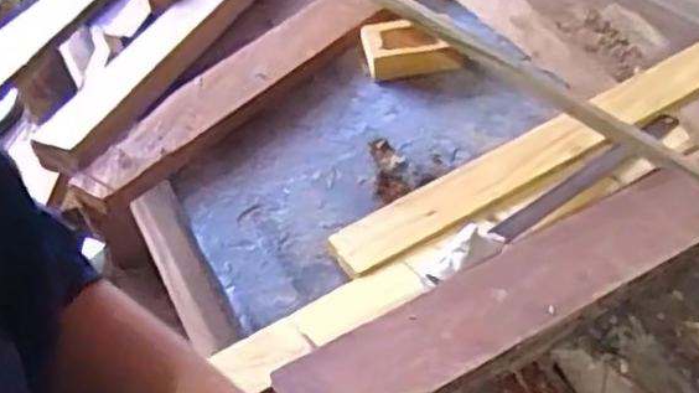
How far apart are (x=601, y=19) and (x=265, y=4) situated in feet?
2.033

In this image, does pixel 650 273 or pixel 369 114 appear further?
pixel 369 114

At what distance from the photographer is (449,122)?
2.530 ft

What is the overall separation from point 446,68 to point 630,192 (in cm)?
25.3

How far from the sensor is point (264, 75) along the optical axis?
2.626 ft

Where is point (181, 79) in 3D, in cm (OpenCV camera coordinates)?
(-17.7, -12.2, 83.4)

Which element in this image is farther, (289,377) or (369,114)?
(369,114)

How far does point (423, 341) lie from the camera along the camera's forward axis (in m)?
0.535

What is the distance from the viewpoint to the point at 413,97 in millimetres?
811

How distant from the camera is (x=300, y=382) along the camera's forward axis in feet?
1.679

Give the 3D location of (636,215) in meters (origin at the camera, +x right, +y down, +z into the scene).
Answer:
(0.215, 0.015, 0.619)

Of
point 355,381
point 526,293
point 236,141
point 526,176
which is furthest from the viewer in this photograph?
point 236,141

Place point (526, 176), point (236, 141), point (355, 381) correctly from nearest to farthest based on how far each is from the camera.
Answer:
point (355, 381) → point (526, 176) → point (236, 141)

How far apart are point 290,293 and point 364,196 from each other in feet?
0.429

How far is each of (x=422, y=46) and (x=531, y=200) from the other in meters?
0.232

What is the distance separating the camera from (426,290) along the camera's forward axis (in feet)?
1.895

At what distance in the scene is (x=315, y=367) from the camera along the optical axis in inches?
20.50

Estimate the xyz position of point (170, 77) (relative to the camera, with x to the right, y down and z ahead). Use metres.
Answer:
(-0.192, -0.127, 0.848)

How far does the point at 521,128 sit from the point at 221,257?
300 mm

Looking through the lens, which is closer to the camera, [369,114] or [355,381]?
[355,381]

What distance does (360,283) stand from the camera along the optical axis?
0.601 metres

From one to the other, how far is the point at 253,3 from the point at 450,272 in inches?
19.26

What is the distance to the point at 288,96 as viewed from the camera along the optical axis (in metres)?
0.820
